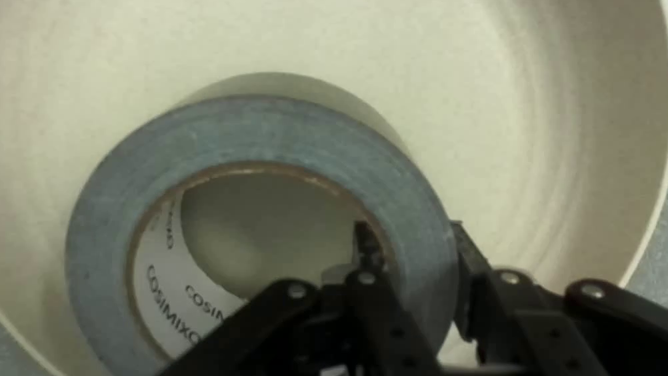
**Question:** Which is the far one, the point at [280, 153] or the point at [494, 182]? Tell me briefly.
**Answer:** The point at [494, 182], I'd say.

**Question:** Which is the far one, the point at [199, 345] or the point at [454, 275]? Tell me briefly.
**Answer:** The point at [454, 275], I'd say.

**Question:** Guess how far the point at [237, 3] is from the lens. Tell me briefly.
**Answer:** That's 7.0 inches.

